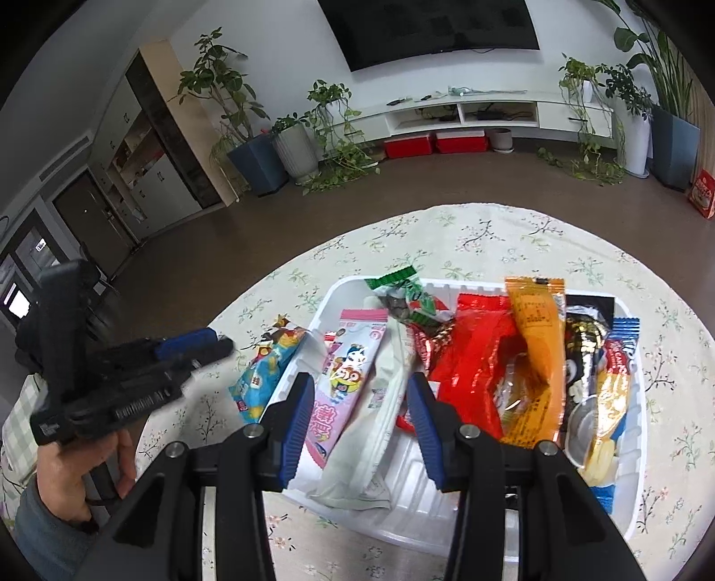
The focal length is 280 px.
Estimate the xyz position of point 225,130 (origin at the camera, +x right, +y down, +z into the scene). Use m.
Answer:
(-1.261, -1.701, 1.959)

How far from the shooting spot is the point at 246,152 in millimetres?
1830

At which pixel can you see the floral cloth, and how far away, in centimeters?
[492,233], 27.2 centimeters

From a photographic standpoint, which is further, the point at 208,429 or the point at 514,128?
the point at 514,128

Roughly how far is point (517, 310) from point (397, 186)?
1541 mm

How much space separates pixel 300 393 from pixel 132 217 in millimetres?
5105

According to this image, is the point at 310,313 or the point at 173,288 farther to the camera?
the point at 173,288

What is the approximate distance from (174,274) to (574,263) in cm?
249.8

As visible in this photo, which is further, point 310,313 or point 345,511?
point 310,313

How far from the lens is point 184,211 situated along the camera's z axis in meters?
2.812

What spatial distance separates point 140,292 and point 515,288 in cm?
298.7

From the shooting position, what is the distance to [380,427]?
153 mm

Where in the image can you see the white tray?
(635, 402)

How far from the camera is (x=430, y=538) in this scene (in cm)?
12.2

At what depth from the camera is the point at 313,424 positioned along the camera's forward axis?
169 mm

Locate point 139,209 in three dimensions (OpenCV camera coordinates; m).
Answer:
(-3.366, -1.542, 2.987)

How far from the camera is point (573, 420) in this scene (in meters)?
0.104

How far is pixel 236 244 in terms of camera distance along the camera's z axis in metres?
1.762

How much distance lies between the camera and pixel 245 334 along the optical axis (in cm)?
30.1
